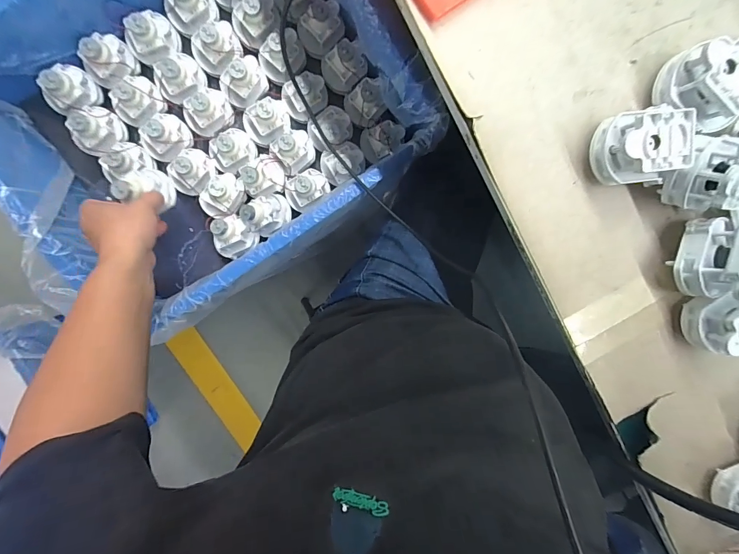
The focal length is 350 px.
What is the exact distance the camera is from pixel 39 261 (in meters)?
0.45

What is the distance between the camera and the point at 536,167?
31.6 cm

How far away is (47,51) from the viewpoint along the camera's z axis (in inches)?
18.84

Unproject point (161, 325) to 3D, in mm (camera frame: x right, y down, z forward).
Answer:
(-280, 66, 476)

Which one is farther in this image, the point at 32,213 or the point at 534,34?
the point at 32,213

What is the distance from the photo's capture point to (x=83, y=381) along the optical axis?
1.028 ft

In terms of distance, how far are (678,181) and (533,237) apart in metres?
0.12

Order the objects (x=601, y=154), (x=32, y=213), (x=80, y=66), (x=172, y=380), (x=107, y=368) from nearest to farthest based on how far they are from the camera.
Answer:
(x=601, y=154)
(x=107, y=368)
(x=32, y=213)
(x=80, y=66)
(x=172, y=380)

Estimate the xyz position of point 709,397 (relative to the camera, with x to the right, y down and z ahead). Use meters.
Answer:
(0.344, 0.122, 0.359)

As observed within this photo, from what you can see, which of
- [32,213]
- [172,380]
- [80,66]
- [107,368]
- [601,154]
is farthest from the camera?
[172,380]

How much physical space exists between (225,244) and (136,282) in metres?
0.19

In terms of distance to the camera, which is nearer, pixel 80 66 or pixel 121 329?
pixel 121 329

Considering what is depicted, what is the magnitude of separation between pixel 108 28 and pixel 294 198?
13.50 inches

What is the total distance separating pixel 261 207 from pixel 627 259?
462 millimetres

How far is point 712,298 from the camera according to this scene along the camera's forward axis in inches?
12.25

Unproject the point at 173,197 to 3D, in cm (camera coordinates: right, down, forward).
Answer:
(-27.7, -11.3, 49.9)

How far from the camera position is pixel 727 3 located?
29.8cm

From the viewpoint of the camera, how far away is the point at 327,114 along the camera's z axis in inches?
21.09

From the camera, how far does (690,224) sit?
307 millimetres

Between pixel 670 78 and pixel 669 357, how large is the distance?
10.04 inches

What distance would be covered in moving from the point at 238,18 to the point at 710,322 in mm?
672

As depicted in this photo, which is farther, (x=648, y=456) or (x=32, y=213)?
(x=32, y=213)

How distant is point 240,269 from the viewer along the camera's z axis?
0.48m
